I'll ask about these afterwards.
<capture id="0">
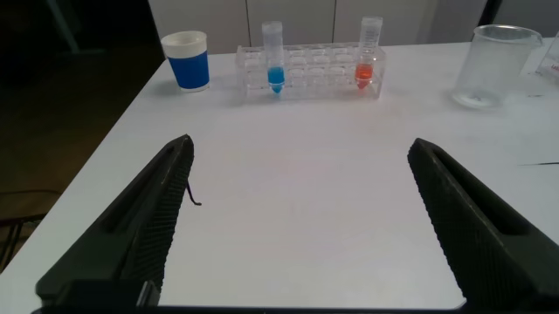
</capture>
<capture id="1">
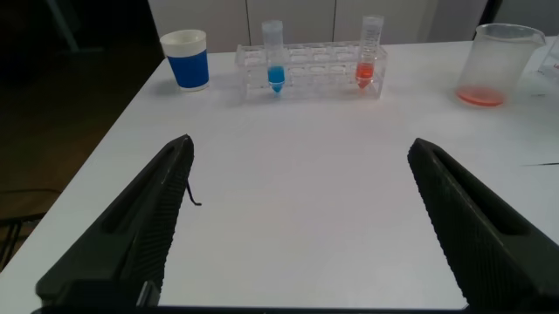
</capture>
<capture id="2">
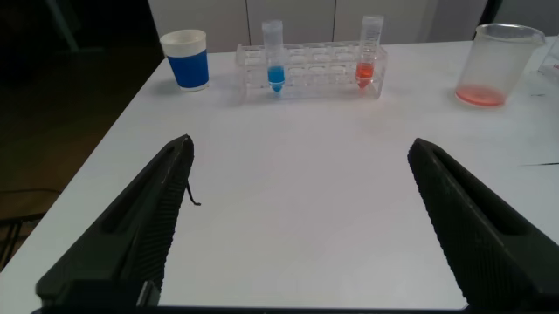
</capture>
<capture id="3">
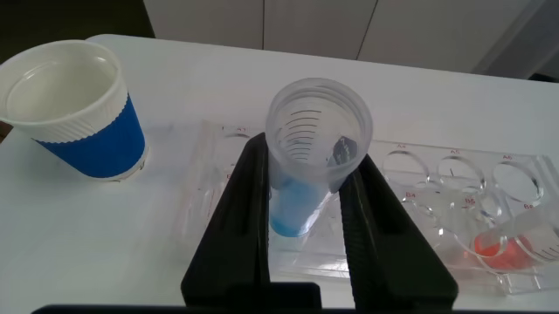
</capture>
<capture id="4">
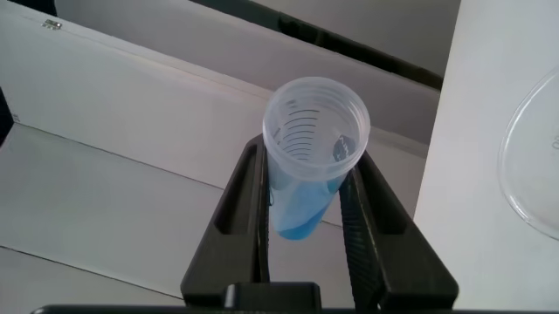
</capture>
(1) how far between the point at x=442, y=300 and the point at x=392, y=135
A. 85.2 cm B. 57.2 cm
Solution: A
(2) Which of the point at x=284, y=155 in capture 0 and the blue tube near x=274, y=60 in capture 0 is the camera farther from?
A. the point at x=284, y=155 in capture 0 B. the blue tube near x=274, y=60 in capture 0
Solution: B
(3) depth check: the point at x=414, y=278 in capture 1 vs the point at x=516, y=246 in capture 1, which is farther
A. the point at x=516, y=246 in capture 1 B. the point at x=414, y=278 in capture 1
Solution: B
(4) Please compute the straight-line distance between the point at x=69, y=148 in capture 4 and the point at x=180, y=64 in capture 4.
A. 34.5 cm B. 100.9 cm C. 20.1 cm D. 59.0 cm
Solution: D
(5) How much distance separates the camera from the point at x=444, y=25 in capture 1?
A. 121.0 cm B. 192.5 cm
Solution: A
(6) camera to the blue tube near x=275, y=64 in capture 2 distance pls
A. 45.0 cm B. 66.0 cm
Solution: A
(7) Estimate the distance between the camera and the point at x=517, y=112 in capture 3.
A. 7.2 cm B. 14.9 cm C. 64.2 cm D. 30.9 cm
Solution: D
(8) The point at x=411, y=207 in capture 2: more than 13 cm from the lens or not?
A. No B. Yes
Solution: B
